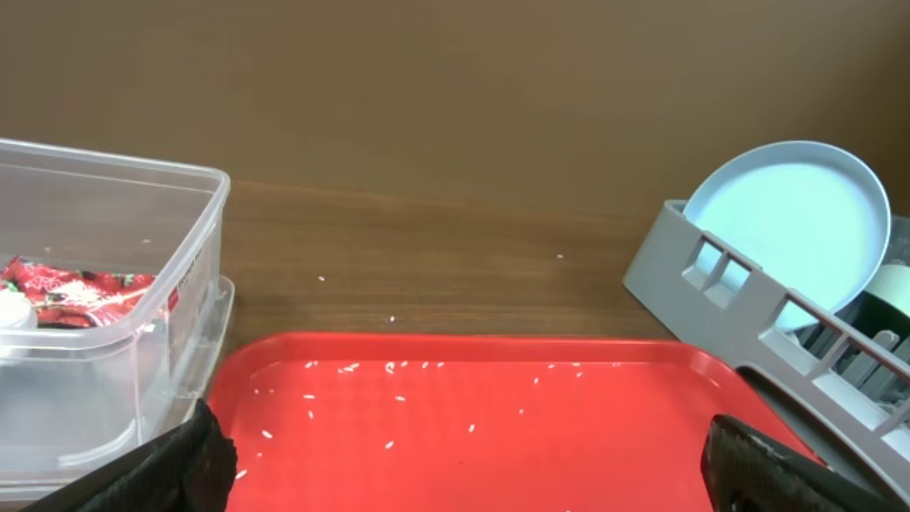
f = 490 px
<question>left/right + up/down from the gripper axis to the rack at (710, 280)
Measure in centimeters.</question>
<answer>Right: 22.0 cm / down: 13.7 cm.</answer>
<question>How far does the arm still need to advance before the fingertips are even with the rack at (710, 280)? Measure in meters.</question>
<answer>0.326 m.</answer>
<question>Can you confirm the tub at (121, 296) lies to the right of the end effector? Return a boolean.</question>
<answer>False</answer>
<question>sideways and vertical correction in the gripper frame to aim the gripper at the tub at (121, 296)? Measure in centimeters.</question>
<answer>Left: 24.6 cm / down: 9.8 cm.</answer>
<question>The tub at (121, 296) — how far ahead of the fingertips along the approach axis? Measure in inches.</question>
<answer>9.0 in.</answer>
